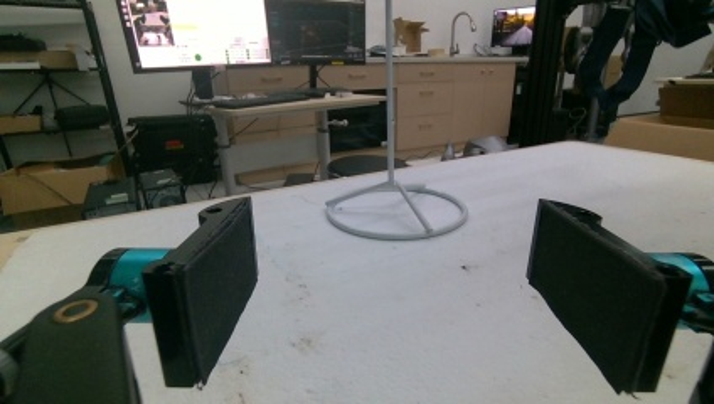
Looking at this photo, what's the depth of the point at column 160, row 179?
170.2cm

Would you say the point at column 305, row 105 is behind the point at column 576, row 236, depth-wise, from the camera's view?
yes

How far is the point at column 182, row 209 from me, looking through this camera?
39.5cm

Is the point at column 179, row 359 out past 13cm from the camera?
no

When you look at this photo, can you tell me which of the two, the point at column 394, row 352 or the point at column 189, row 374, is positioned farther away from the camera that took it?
the point at column 394, row 352

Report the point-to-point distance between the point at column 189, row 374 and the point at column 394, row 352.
14.2cm

